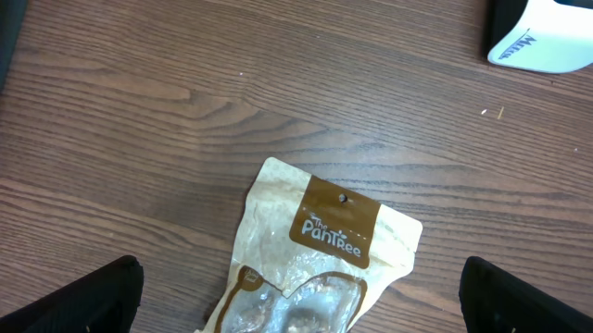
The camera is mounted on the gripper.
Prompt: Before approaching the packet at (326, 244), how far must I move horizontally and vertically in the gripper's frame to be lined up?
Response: 2.6 cm right, 10.7 cm down.

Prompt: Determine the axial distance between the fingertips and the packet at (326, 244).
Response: Approx. 13.9 cm.

